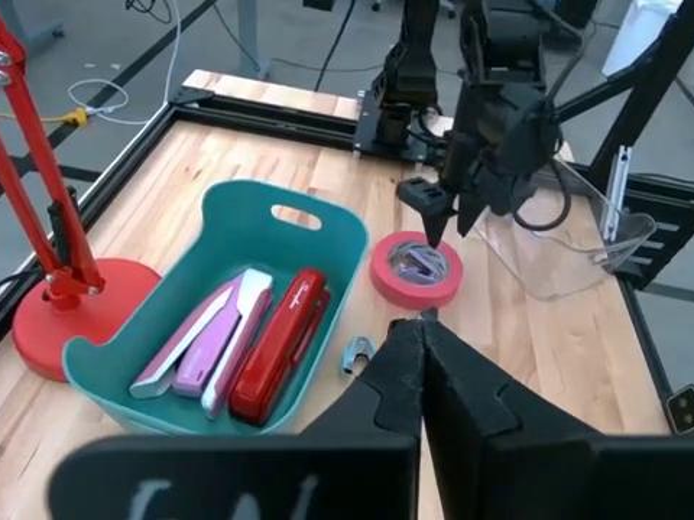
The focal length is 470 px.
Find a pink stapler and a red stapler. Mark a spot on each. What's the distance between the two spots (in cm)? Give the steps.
Pink stapler: at (210, 338), depth ≈ 46.5 cm
Red stapler: at (275, 358), depth ≈ 44.4 cm
Gap in the image plane ≈ 7.1 cm
Depth gap = 46.5 - 44.4 = 2.1 cm
Straight-line distance = √(gap in the image plane² + depth gap²) = √(7.1² + 2.1²) = 7.4 cm
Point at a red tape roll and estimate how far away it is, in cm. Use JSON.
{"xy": [415, 296], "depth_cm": 56.8}
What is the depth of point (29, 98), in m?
0.323
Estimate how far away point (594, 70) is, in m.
3.555
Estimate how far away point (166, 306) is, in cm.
46.3
